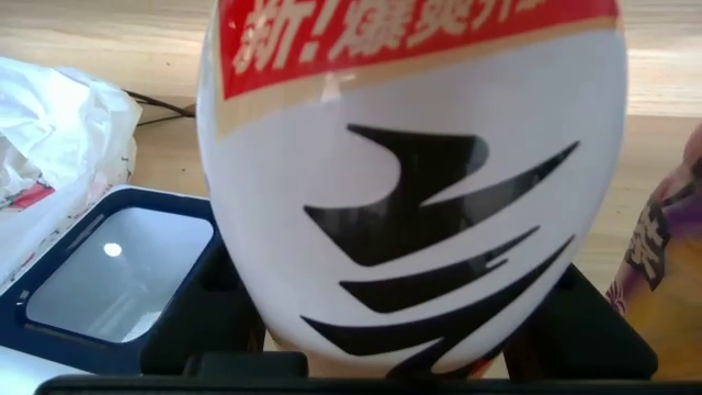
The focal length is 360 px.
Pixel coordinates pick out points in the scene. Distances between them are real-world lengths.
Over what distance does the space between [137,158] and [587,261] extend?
0.41 meters

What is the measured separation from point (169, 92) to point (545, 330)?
532mm

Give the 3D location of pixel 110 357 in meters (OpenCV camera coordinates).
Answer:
(-0.090, 0.060, 0.137)

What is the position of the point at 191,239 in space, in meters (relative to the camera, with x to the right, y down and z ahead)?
(-0.078, 0.021, 0.181)

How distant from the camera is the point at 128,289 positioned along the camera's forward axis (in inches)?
6.28

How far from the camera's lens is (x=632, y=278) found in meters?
0.11

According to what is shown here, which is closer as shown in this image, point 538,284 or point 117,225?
point 538,284

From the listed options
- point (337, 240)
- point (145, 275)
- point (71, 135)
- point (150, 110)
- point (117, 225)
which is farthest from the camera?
point (150, 110)

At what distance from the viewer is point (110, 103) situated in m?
0.32

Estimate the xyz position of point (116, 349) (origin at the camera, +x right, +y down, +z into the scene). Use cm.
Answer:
(-8.8, 5.8, 13.9)

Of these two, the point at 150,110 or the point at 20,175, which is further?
the point at 150,110

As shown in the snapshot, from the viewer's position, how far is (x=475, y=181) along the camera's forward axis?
51 millimetres

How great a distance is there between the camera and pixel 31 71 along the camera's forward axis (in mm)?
339

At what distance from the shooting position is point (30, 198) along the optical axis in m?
0.32

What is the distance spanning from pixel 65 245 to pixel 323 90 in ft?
0.65

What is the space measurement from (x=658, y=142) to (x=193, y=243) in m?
0.42

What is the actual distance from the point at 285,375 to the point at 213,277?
34 mm

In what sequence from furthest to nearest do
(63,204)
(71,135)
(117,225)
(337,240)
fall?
(71,135)
(63,204)
(117,225)
(337,240)

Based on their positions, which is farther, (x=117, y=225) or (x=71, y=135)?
(x=71, y=135)

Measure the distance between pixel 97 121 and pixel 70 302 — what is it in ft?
0.68

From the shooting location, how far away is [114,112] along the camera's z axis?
30.2cm

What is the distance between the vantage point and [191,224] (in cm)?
19.0

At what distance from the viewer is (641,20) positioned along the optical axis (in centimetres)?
33.8
